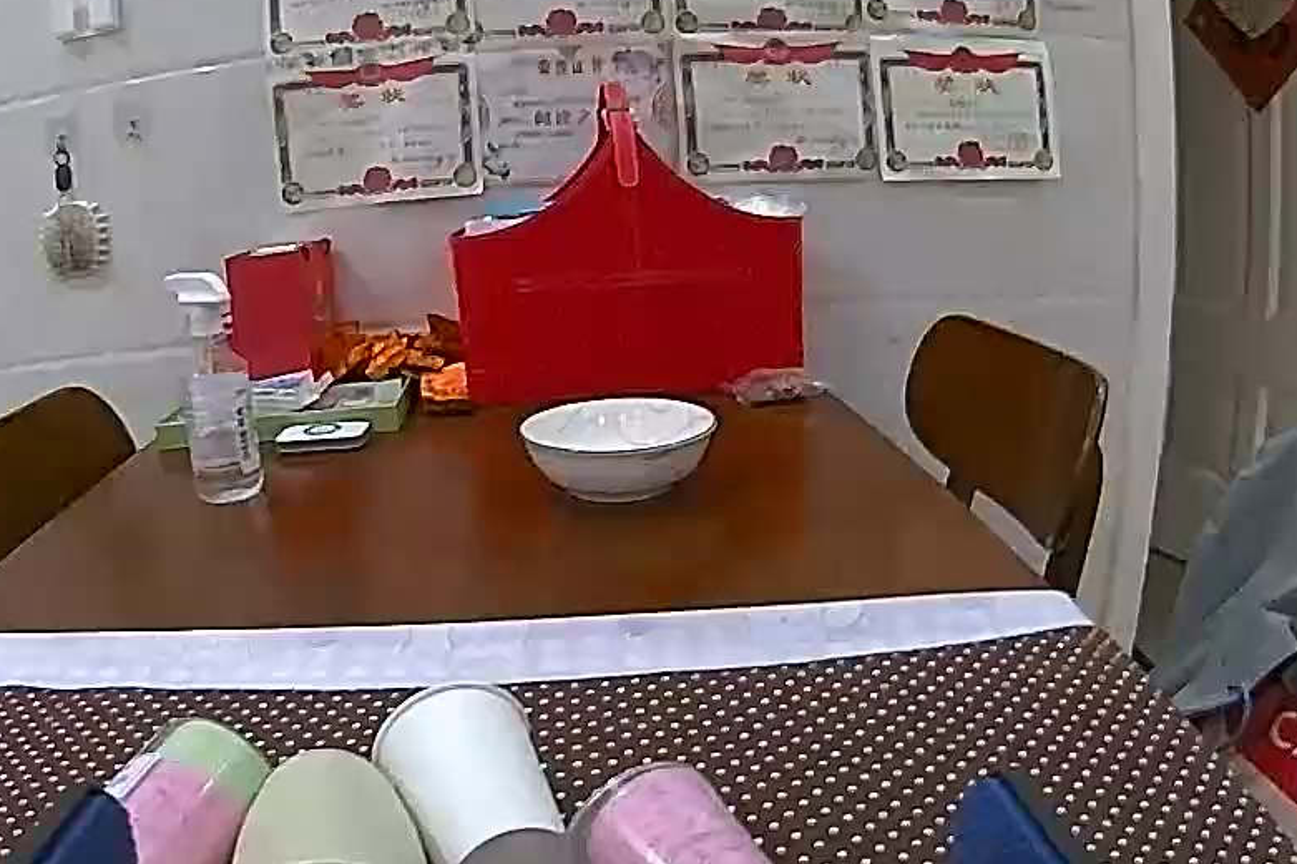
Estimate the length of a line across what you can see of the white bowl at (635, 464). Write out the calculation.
Physical size ≈ 14.7 cm
Edges: (532, 457), (709, 443)
Size in pixels = √((709 - 532)² + (457 - 443)²) = 178 px
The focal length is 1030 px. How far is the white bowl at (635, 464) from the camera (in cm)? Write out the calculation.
Depth = focal length × physical size / size in pixels = 1030 × 14.7 / 178 = 85.1 cm
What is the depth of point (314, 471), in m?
1.003
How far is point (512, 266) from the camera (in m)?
1.169
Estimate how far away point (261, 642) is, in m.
0.648
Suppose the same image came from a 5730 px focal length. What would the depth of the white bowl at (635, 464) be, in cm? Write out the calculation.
Depth = focal length × physical size / size in pixels = 5730 × 14.7 / 178 = 473.2 cm
